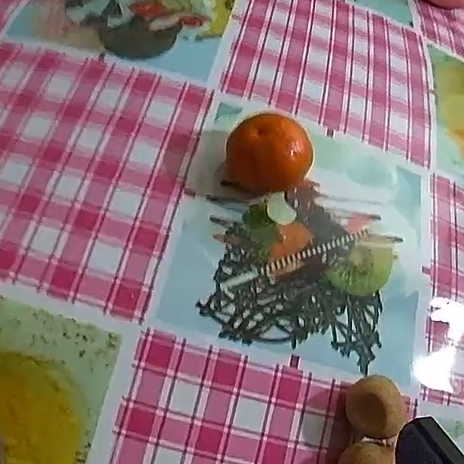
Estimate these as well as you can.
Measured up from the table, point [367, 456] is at 2.0 cm.
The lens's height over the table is 17.9 cm.
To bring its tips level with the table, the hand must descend 4.6 cm.
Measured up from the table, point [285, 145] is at 2.8 cm.
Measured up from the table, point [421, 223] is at 0.0 cm.
